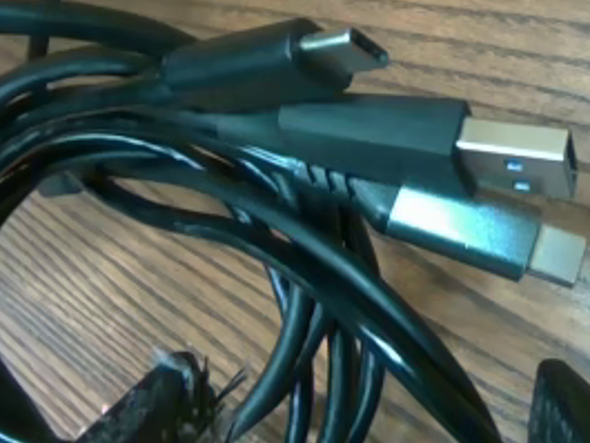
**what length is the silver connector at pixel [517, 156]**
About 0.014 m

